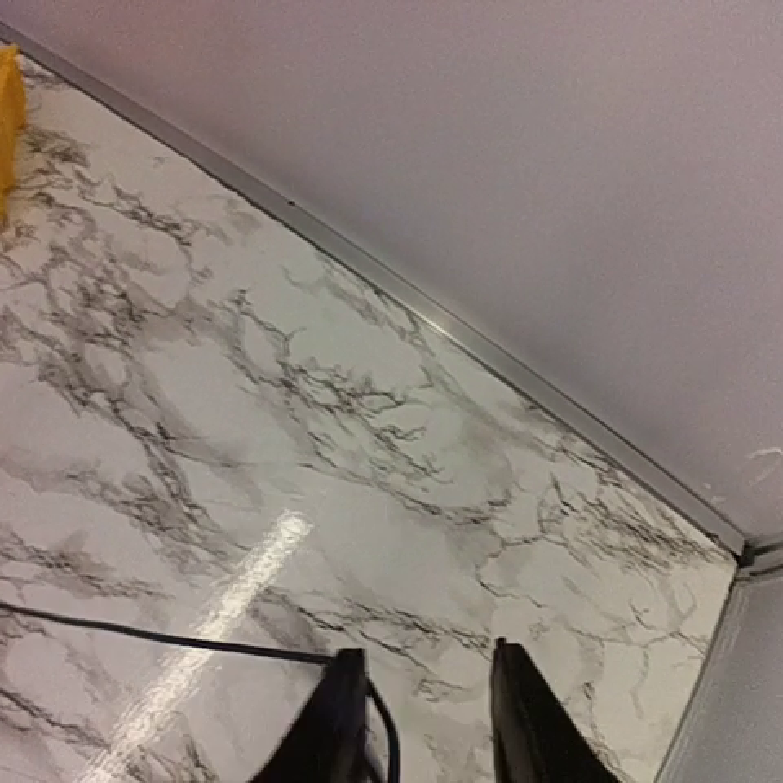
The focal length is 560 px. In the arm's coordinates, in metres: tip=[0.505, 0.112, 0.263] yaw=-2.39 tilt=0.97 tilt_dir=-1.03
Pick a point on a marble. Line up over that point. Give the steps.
Marble: pixel (185, 431)
Going straight down, the gripper lands at: (303, 662)
Offset right in the picture ≈ -0.088 m
Offset up in the picture ≈ 0.140 m
Picture right, in the arm's axes = (cos(yaw), sin(yaw)) = (cos(-2.39), sin(-2.39)) = (-0.731, -0.683)
Picture up, in the arm's axes = (-sin(yaw), cos(yaw)) = (0.683, -0.731)
Move = offset right * picture right + offset up * picture up = -0.088 * (-0.731, -0.683) + 0.140 * (0.683, -0.731) = (0.160, -0.042) m
New position = tip + move = (0.505, 0.112) + (0.160, -0.042) = (0.665, 0.070) m
Distance to move = sqrt(0.160^2 + (-0.042)^2) = 0.165 m
Already lined up (within 0.02 m)? 0.165 >= 0.02, so no
